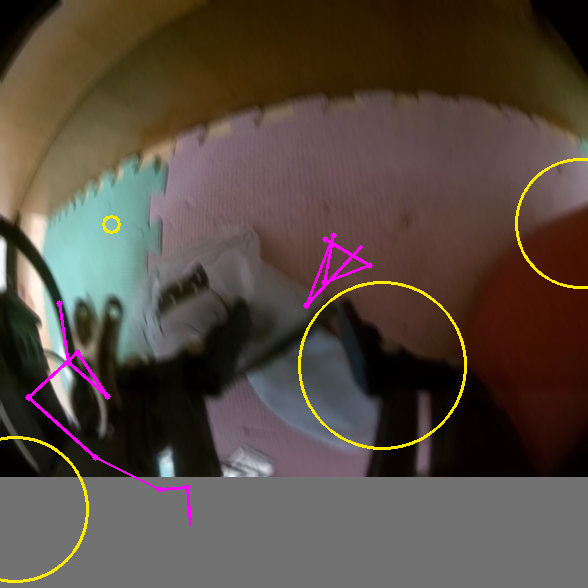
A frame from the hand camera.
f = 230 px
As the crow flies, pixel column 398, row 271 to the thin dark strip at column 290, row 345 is 0.078 m.
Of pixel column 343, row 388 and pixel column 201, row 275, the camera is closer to pixel column 343, row 388.
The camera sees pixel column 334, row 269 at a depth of 0.138 m.
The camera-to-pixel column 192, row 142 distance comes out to 0.182 m.
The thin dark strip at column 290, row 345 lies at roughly 0.120 m from the camera.
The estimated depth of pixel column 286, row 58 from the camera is 0.108 m.
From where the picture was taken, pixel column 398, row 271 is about 0.128 m away.
